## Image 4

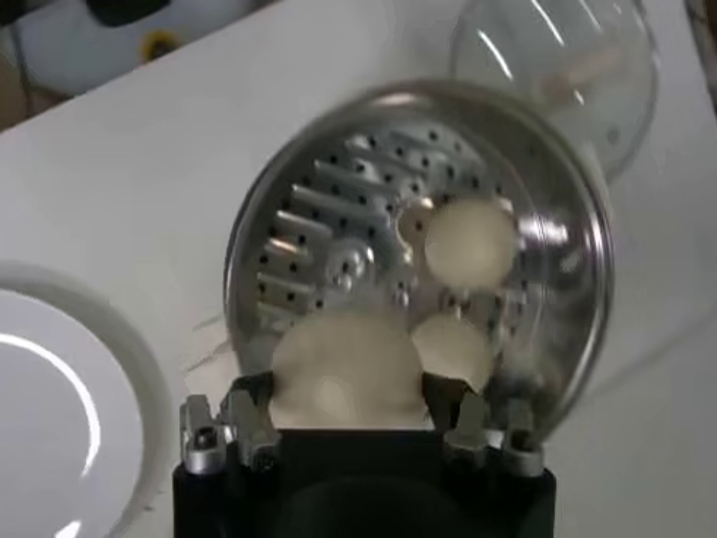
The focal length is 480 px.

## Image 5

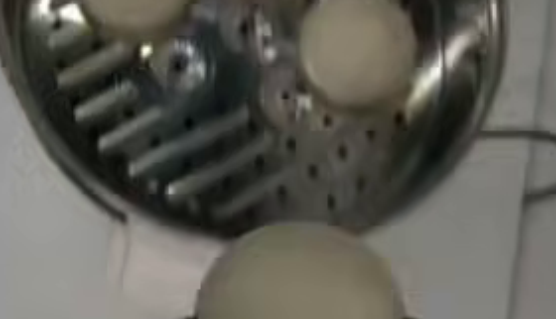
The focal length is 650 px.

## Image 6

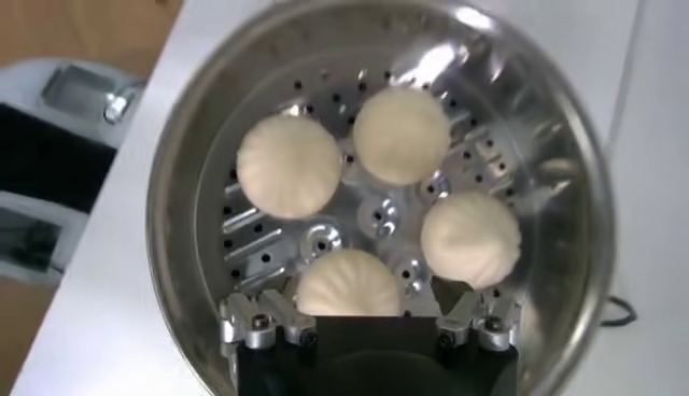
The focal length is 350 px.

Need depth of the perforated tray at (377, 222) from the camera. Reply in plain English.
Roughly 288 mm.
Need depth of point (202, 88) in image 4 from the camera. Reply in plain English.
It's roughly 479 mm from the lens.
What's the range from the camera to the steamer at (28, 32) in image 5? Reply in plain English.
391 mm from the camera.
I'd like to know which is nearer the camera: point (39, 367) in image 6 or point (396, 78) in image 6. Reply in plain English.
That's point (396, 78) in image 6.
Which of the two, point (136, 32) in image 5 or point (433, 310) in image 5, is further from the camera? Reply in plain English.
Point (433, 310) in image 5 sits farther back.
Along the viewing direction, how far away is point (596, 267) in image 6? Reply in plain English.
Approximately 228 mm.
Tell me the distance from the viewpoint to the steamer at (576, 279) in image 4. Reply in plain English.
402 mm, roughly.
